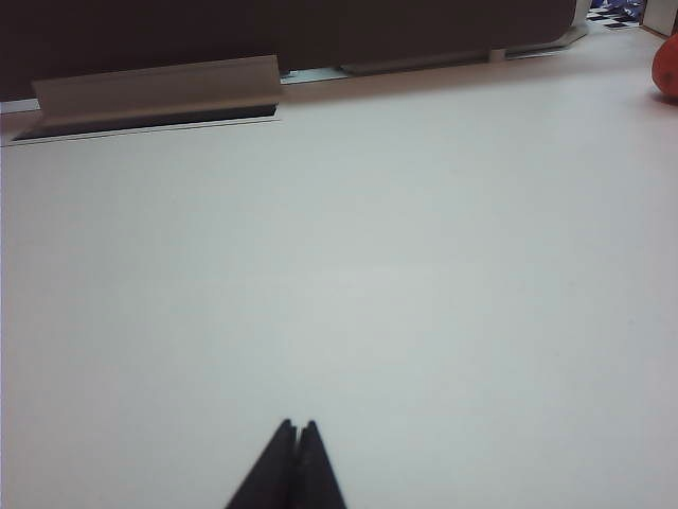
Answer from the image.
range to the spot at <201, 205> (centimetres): 45.8
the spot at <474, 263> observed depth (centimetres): 34.2
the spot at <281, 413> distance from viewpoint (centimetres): 25.5
